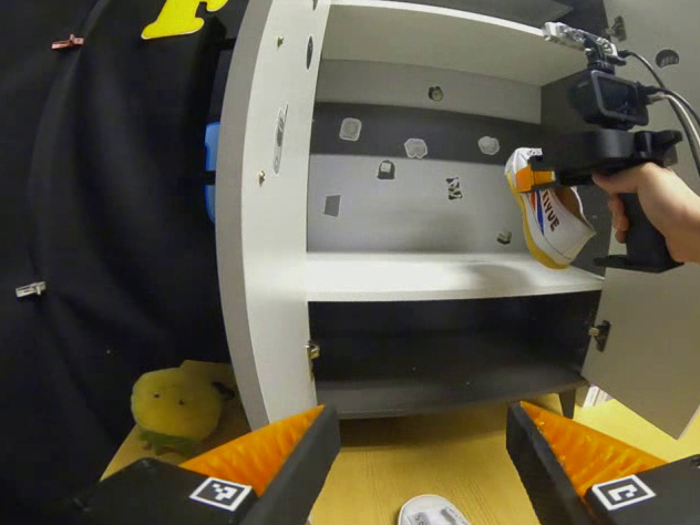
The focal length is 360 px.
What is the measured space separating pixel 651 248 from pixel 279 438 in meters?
0.290

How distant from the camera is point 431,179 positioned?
685 millimetres

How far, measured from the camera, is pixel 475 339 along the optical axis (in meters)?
0.657

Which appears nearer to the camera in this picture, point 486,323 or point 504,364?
point 504,364

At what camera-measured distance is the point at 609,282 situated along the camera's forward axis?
44.2 cm

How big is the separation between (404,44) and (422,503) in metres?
0.824

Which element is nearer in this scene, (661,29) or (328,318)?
(661,29)

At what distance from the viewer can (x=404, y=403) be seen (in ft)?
1.531

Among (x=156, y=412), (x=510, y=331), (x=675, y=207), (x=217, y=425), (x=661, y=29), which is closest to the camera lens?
(x=675, y=207)

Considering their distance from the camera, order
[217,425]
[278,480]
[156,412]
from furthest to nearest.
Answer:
[217,425] → [156,412] → [278,480]

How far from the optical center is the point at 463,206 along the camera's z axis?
0.698 meters

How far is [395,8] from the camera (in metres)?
0.381

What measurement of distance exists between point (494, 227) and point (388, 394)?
0.456 meters

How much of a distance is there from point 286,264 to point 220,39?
753 millimetres

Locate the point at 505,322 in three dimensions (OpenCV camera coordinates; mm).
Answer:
(339, 158, 721)

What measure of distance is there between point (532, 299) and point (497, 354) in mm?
189

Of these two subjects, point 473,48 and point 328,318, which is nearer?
point 473,48

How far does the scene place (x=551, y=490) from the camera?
7.4 centimetres

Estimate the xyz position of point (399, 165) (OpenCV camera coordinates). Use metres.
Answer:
(0.094, -0.220, 0.679)

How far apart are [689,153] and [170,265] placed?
1.008 metres

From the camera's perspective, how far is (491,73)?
0.606 metres

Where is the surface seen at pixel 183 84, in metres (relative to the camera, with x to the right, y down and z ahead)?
(-0.424, -0.458, 0.678)

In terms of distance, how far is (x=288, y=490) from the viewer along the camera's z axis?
9.1 centimetres
